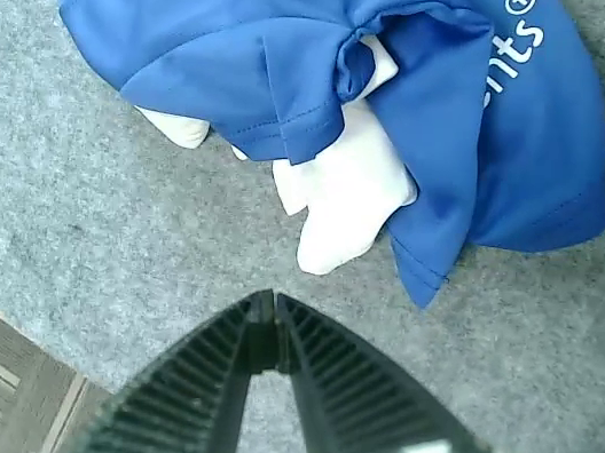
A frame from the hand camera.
[request] How much distance separates the camera from point (394, 346) in centimeters?
[reply] 27.1 centimeters
[request] Is the white shirt near (346, 193) nearer the camera than the unfolded blue shirt near (284, 33) is?
[reply] no
[request] Range to point (288, 444) in centimeters?
[reply] 28.6 centimeters
[request] How far is point (342, 205) from me, looking through this camera in centimeters?
[reply] 23.6 centimeters
